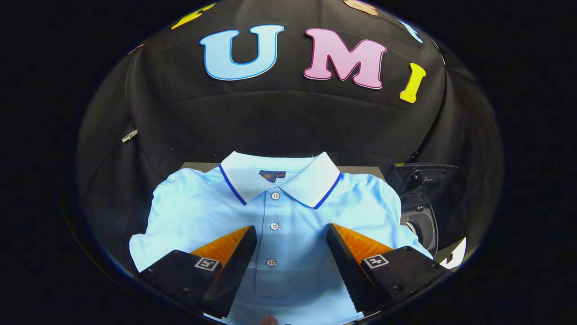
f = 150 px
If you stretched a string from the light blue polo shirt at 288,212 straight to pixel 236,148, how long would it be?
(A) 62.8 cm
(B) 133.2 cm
(A) 62.8 cm
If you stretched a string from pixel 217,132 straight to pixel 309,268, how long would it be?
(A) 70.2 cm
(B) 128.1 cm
(A) 70.2 cm
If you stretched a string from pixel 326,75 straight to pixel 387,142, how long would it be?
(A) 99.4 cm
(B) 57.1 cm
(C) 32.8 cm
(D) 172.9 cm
(B) 57.1 cm
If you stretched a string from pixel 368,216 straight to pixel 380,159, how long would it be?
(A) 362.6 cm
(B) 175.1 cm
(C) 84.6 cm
(C) 84.6 cm
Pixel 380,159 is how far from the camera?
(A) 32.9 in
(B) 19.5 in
(A) 32.9 in
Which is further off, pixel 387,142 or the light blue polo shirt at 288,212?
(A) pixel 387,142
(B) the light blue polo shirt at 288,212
(A) pixel 387,142
